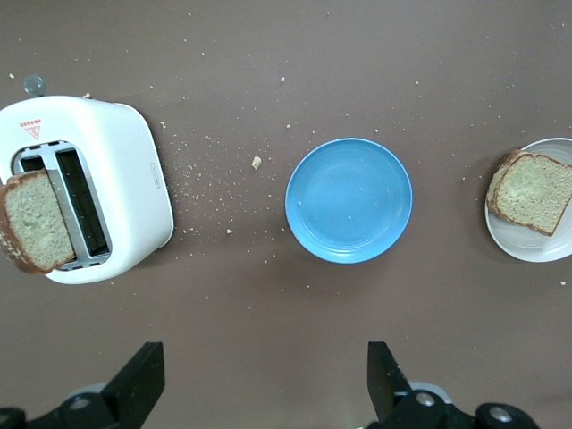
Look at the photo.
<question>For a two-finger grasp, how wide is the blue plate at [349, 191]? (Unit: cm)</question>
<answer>approx. 19.7 cm</answer>
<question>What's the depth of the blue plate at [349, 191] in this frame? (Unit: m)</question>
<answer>approx. 0.553 m</answer>
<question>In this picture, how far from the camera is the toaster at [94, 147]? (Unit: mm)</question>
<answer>approx. 389 mm</answer>
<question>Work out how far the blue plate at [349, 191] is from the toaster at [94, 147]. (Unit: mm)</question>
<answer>approx. 358 mm</answer>
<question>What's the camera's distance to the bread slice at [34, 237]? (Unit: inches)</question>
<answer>approx. 14.2 in</answer>
